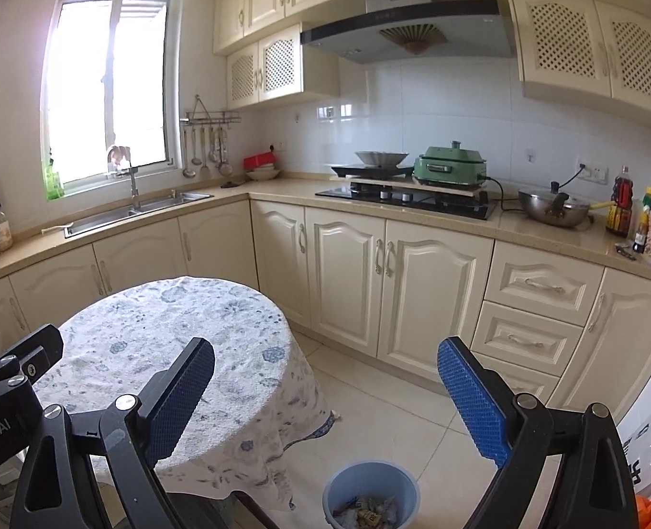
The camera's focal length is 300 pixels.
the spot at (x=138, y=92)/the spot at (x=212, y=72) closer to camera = spot at (x=138, y=92)
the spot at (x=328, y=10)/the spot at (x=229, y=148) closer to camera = spot at (x=328, y=10)
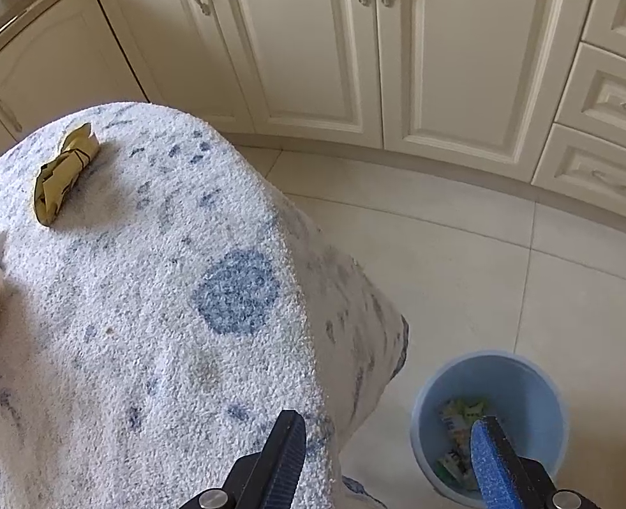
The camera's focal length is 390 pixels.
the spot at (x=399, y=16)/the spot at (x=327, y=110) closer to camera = spot at (x=399, y=16)
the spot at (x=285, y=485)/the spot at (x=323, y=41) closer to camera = spot at (x=285, y=485)
